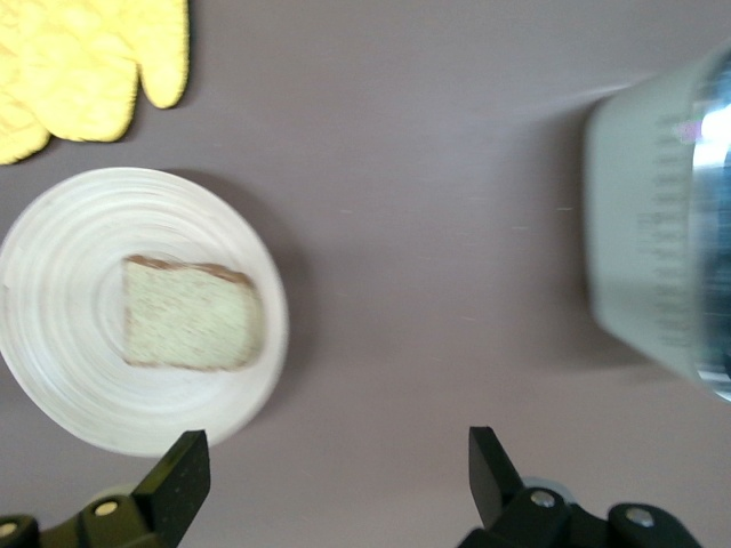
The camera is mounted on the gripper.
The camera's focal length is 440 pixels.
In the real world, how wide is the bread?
Maybe 0.147 m.

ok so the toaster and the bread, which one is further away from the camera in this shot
That would be the bread.

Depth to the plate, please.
Somewhere near 0.473 m.

